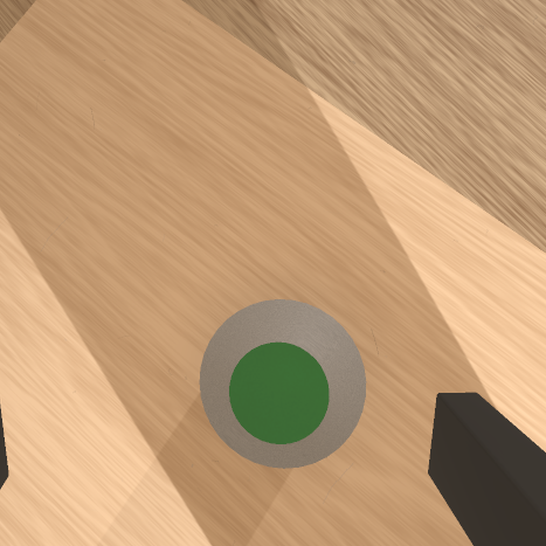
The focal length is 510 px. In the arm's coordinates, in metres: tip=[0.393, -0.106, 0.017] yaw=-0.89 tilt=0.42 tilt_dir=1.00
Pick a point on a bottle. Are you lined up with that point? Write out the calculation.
Bottle: at (282, 384)
Where the gripper would land: (248, 396)
Error right in the picture: about 0.011 m
Error up in the picture: about 0.004 m
Picture right, in the arm's axes = (cos(yaw), sin(yaw)) = (cos(-0.89), sin(-0.89)) = (0.629, -0.777)
Picture up, in the arm's axes = (-sin(yaw), cos(yaw)) = (0.777, 0.629)
Move = error right * picture right + error up * picture up = 0.011 * (0.629, -0.777) + 0.004 * (0.777, 0.629) = (0.010, -0.006) m
New position = tip + move = (0.393, -0.106) + (0.010, -0.006) = (0.403, -0.112) m
Distance to move = sqrt(0.010^2 + (-0.006)^2) = 0.012 m
Lined up (within 0.02 m)? 0.012 < 0.02, so yes
